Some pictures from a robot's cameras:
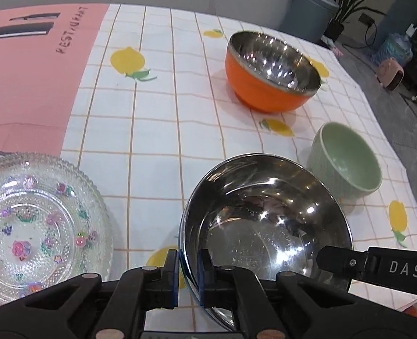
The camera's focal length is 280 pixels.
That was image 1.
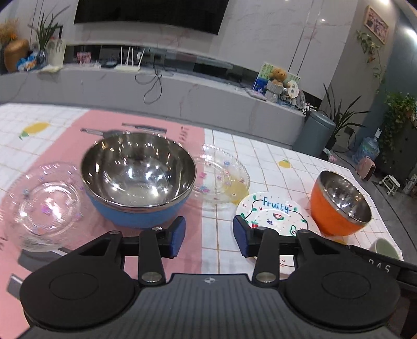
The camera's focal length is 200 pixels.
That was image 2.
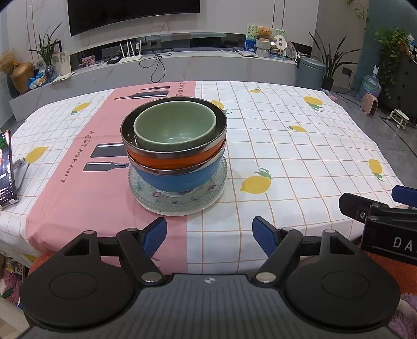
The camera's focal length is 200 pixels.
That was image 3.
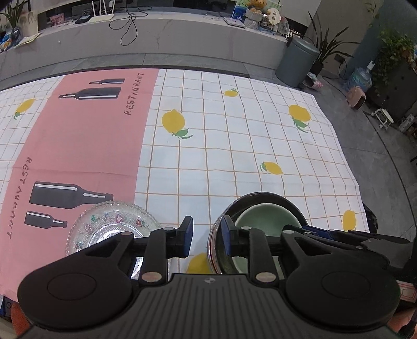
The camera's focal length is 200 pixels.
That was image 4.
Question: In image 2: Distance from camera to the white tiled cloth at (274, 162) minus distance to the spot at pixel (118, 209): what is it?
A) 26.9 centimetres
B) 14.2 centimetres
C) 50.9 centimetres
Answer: A

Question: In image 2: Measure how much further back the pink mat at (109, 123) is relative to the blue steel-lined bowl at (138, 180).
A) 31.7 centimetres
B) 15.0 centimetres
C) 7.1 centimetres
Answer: B

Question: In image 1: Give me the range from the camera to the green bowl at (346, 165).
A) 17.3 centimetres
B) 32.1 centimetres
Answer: B

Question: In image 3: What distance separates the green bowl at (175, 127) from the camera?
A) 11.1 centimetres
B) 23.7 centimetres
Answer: B

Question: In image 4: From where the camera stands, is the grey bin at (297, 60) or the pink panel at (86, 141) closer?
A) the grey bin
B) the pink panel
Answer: B

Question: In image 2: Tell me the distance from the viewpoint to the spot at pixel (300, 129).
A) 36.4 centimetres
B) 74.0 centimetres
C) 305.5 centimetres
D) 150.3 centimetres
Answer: D

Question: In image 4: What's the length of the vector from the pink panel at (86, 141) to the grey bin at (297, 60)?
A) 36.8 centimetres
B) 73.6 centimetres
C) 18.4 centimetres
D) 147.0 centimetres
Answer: D

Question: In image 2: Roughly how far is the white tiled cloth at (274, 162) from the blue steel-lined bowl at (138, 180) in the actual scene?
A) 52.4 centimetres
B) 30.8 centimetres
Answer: B

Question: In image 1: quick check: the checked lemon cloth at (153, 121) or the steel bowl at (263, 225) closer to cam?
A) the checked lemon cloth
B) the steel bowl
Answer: B

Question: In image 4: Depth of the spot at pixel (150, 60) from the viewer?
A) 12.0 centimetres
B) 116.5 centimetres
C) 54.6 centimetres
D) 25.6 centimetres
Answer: B

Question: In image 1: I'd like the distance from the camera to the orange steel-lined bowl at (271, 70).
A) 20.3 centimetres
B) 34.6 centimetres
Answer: B

